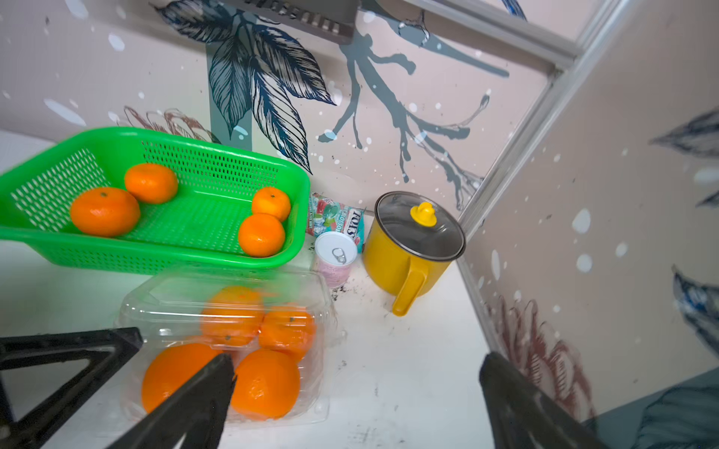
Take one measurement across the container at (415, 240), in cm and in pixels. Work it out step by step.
Actual span ≈ 14.3 cm
Edge pixels: (374, 220), (438, 278)
Span in the image = √((438 - 374)² + (278 - 220)²) = 86 px
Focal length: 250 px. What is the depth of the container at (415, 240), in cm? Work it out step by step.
Depth = focal length × actual span / span in the image = 250 × 14.3 / 86 = 41.6 cm
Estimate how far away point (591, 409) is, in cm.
34.5
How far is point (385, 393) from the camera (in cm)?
35.4
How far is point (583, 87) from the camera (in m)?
0.445
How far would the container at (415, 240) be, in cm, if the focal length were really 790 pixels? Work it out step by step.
Depth = focal length × actual span / span in the image = 790 × 14.3 / 86 = 131.4 cm
